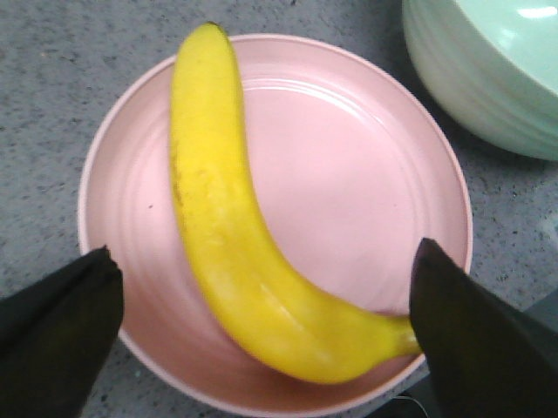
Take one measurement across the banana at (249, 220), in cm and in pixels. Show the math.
Actual size ≈ 14.9 cm
Edge pixels: (171, 98), (351, 379)
Size in the image = sqrt((351 - 171)^2 + (379 - 98)^2) = 334 px
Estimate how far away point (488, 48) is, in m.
0.18
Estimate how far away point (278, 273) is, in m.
0.18
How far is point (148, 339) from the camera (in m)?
0.18
